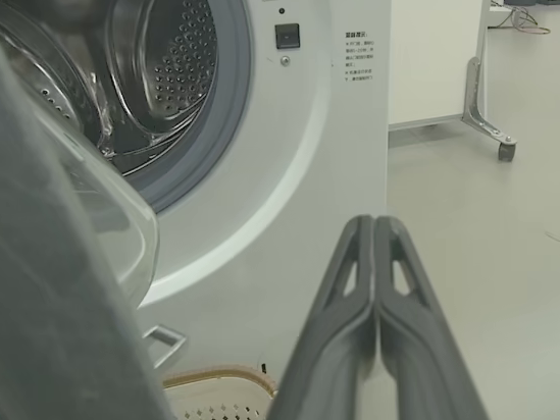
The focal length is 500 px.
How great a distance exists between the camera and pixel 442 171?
1.079 meters

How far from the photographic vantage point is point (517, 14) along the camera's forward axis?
2.409m

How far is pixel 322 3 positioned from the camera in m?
0.400

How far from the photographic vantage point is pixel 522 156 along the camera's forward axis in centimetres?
112.4

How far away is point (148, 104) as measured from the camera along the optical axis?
69.6 centimetres

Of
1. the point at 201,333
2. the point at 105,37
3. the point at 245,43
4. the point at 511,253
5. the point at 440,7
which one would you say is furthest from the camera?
the point at 440,7

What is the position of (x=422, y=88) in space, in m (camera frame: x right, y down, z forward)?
(0.349, -0.298, 1.175)

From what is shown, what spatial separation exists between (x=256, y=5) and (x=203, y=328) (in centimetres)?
30.4

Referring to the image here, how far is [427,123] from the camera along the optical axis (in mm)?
1267

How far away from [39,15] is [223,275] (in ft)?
1.285

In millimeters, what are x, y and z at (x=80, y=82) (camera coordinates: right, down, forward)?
(-248, -162, 663)

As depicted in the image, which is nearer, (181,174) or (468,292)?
(181,174)

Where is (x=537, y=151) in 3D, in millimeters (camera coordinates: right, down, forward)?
(629, -141, 1140)

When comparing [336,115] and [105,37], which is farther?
[105,37]

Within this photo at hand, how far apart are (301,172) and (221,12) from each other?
0.500 ft

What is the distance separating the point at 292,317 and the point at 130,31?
0.409 metres

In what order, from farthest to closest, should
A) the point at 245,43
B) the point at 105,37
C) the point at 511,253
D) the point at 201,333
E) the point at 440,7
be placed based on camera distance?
1. the point at 440,7
2. the point at 511,253
3. the point at 105,37
4. the point at 201,333
5. the point at 245,43

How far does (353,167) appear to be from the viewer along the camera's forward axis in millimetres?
469

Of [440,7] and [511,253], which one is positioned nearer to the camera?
[511,253]

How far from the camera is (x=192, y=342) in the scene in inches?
20.28

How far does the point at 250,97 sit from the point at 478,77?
0.983 meters

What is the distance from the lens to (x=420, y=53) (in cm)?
112.8

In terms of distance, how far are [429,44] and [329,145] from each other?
2.653ft
